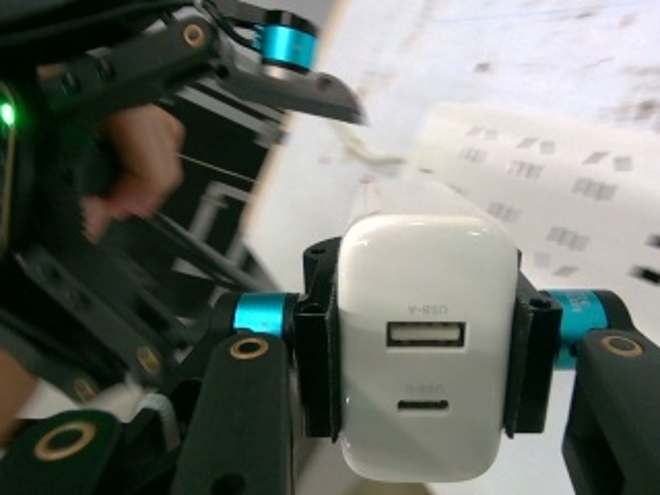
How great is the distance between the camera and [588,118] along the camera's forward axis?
0.238m

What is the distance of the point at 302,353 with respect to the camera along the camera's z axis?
3.13 inches

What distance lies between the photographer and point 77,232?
143mm

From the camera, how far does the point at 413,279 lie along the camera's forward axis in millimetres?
77

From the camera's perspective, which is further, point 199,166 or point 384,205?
point 199,166

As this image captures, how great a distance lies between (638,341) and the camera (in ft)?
0.225

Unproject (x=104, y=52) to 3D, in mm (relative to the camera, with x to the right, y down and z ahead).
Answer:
(-63, -55, 130)

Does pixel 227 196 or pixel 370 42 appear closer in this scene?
pixel 370 42

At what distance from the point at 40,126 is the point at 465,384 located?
0.441ft

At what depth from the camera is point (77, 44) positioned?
131mm

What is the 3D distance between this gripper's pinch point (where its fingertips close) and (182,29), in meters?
0.089

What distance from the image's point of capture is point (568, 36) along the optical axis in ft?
0.872

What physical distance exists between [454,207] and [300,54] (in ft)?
0.255

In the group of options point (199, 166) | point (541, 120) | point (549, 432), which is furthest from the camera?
point (199, 166)

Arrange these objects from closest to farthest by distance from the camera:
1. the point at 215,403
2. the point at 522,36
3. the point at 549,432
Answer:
the point at 215,403
the point at 549,432
the point at 522,36

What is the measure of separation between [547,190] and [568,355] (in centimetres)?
15.6

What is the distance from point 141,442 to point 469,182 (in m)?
0.235

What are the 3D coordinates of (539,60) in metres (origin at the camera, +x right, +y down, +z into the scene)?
(0.135, -0.121, 0.279)

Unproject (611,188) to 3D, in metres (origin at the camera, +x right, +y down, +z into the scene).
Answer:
(0.124, -0.026, 0.188)

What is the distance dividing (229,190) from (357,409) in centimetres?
196.8

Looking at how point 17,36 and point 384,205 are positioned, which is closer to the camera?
point 384,205

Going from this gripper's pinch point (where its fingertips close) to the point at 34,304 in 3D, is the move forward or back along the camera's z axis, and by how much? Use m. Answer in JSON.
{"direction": "forward", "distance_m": 0.032}

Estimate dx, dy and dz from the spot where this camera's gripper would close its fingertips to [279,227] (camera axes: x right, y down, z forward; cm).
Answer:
(-7.4, -2.9, 41.2)

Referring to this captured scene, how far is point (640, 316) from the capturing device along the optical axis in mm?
165

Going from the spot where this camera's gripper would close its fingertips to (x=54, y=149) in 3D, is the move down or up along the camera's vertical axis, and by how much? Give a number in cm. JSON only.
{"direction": "up", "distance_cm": 3.6}

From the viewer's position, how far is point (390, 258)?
0.077m

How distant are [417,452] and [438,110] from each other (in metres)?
0.262
